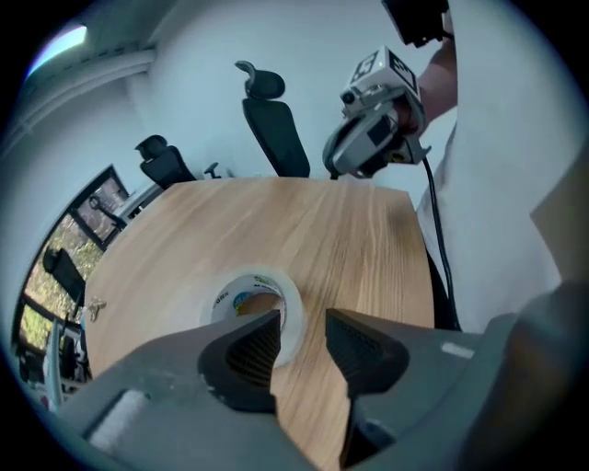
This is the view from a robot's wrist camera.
viewer distance to the roll at x=259, y=303 ... 16.0 cm
relative depth pixel x=219, y=170 wrt pixel x=421, y=235 ... 120.4 cm
range the roll at x=259, y=303 to pixel x=331, y=150 ... 18.8 cm
pixel x=199, y=132 observed depth ... 109.9 cm
pixel x=366, y=223/pixel x=319, y=189 closer to camera ... pixel x=366, y=223
distance pixel x=219, y=170 to pixel x=176, y=240 ... 151.5 cm
